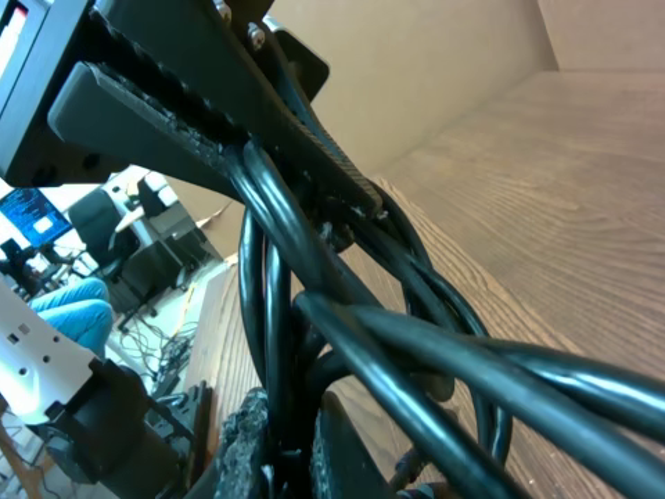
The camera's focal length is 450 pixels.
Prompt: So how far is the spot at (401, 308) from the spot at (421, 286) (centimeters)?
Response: About 40.3 cm.

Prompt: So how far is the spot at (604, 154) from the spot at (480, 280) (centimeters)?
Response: About 23.5 cm.

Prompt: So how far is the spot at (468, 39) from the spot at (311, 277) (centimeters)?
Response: About 92.7 cm.

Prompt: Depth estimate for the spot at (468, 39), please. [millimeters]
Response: Around 874 mm.

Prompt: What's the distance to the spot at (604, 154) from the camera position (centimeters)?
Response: That's 55.4 cm.

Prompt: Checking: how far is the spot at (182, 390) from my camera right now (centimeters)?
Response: I'd estimate 63.4 cm.

